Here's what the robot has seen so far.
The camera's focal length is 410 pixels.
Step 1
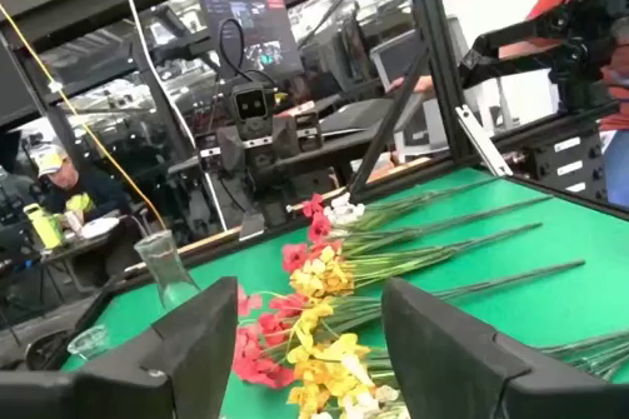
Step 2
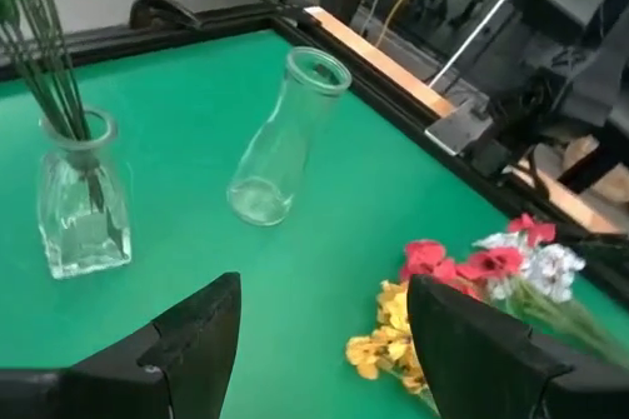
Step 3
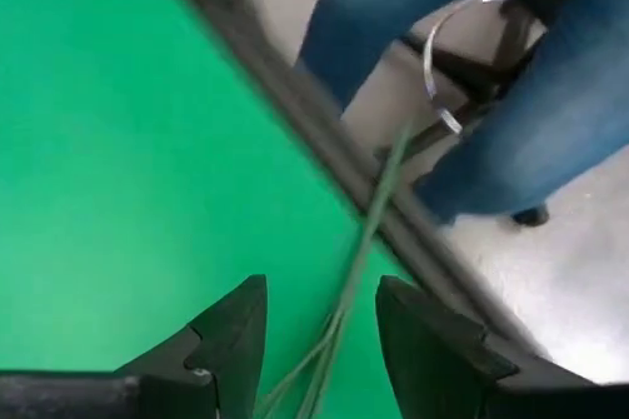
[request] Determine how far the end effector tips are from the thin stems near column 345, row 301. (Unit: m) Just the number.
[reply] 0.059
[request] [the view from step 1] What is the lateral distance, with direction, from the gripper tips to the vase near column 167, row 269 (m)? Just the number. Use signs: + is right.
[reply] -0.141
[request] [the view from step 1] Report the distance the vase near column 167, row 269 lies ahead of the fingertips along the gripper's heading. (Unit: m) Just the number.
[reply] 0.336
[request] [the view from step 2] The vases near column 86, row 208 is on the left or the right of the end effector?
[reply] left
